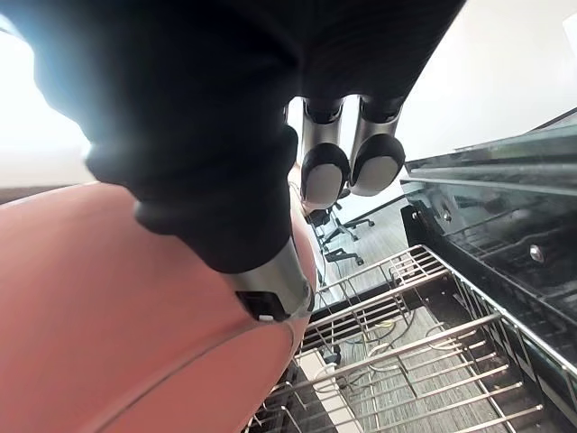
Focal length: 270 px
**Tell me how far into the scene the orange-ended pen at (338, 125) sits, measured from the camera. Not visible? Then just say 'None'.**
None

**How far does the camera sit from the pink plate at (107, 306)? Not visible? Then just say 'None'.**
It's 8.3 cm away.

